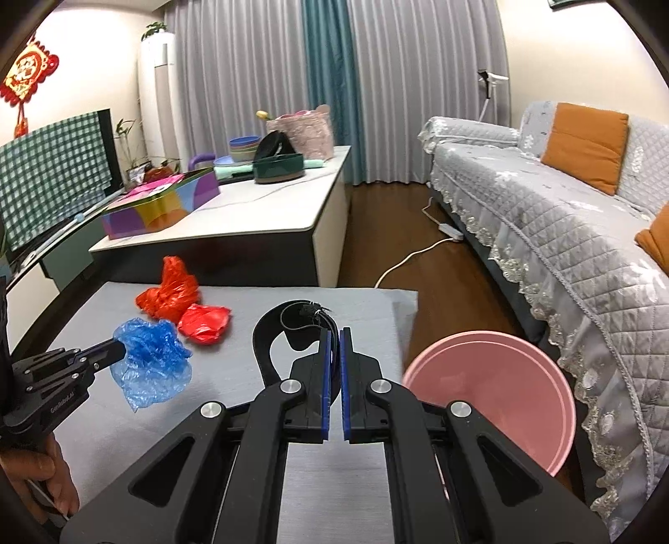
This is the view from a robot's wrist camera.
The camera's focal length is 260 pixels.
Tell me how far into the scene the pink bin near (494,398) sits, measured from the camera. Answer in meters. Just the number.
0.343
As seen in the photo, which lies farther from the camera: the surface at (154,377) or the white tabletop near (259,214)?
white tabletop near (259,214)
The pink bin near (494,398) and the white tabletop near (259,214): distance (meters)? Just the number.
0.517
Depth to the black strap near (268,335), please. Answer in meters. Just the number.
0.136
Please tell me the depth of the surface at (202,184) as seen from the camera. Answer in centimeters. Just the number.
51.8
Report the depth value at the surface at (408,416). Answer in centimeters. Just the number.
6.4
